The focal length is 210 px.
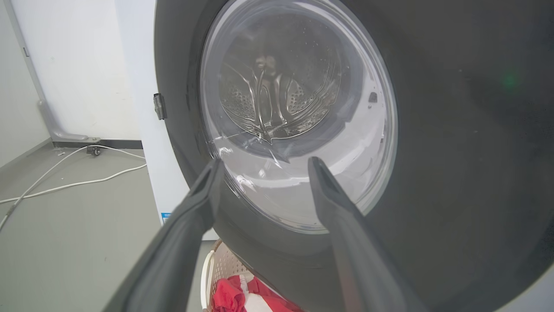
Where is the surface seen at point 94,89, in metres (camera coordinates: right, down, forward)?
(-0.798, -0.271, 0.908)

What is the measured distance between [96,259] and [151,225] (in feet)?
0.527

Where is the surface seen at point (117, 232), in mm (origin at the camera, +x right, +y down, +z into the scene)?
(-497, 260, 652)

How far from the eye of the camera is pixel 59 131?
973 millimetres

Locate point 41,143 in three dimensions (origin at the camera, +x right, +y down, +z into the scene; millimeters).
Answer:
(-1066, -33, 917)

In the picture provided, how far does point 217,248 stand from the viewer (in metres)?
0.477

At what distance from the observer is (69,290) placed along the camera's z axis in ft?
1.625

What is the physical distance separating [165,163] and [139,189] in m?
0.473

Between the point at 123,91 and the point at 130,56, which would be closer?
the point at 130,56

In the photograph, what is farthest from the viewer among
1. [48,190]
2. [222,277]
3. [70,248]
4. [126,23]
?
[48,190]

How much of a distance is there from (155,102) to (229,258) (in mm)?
394

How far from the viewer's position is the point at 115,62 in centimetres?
86.6

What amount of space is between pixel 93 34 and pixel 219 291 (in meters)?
1.038

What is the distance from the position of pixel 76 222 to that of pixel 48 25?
77.0 cm

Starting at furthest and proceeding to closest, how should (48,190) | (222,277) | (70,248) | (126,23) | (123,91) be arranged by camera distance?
(123,91) → (48,190) → (70,248) → (222,277) → (126,23)

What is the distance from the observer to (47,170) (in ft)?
2.839

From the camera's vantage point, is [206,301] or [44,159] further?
[44,159]

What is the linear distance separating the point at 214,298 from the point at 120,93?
3.131 ft

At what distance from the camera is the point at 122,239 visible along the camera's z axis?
0.633 metres

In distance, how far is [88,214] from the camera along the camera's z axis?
702mm

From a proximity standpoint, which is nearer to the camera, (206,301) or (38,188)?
(206,301)

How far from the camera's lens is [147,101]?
40.5cm

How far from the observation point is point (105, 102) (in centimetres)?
94.4
